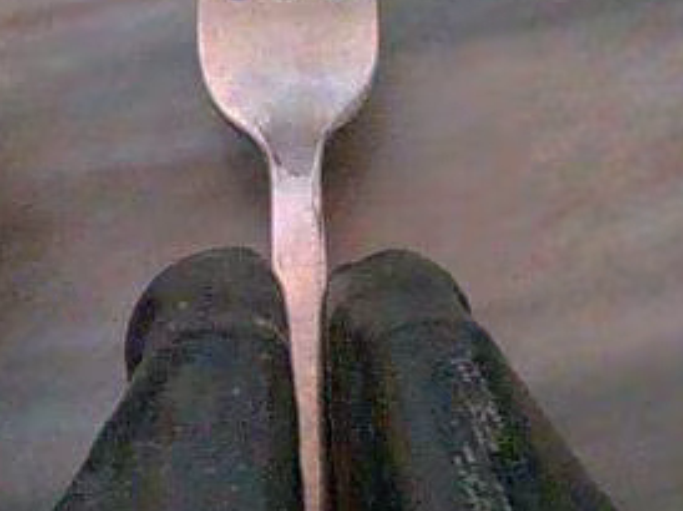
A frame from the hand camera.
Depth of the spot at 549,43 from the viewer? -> 13.1 cm.
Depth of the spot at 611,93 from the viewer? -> 12.5 cm.
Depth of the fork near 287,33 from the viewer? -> 13.4 cm.
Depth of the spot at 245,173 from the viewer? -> 12.5 cm.
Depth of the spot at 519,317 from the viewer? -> 10.3 cm.
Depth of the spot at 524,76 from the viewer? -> 12.8 cm.
